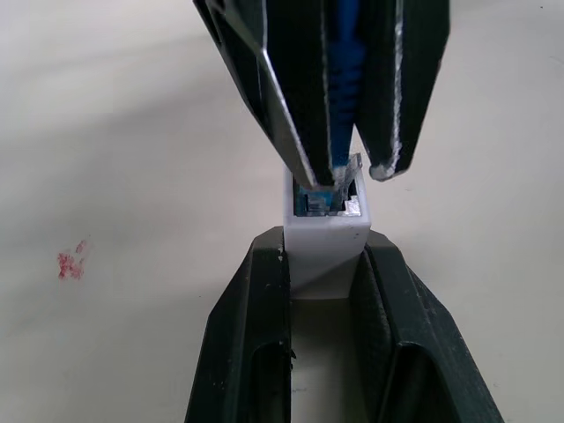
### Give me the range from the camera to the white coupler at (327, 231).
Looks like 2.8 in.

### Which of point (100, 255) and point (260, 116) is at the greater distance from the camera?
The more distant is point (100, 255).

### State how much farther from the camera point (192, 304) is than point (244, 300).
Approximately 1.3 in.

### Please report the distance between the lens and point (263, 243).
About 3.1 in from the camera.

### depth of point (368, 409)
It's about 2.8 in away.

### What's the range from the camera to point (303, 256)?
Approximately 3.1 in.

